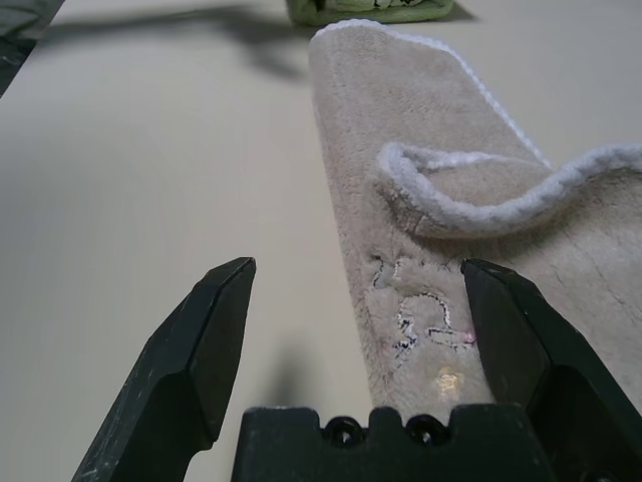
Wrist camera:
**Say how far point (263, 100) is from point (136, 171).
1) 6 cm
2) 11 cm
3) 20 cm
4) 37 cm**
2)

**which of point (474, 66) and point (136, 171) does the camera see from farther away
1) point (136, 171)
2) point (474, 66)**
2)

**Point (69, 318) or point (263, 100), farther from camera?
1) point (69, 318)
2) point (263, 100)**
2)

**How far from the camera would you say point (251, 109) is?
1) 13 cm
2) 3 cm
3) 29 cm
4) 6 cm**
3)

